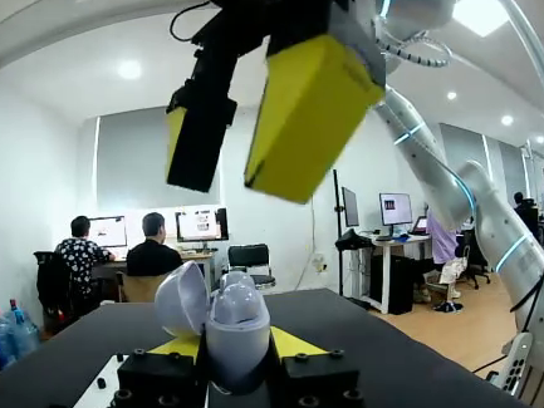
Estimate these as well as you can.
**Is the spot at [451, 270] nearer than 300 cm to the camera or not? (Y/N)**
Y

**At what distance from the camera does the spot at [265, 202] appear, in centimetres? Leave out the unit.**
300

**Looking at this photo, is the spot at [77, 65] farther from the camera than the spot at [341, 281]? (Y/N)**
N

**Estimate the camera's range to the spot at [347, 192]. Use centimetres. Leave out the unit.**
238

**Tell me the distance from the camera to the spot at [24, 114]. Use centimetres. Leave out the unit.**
161

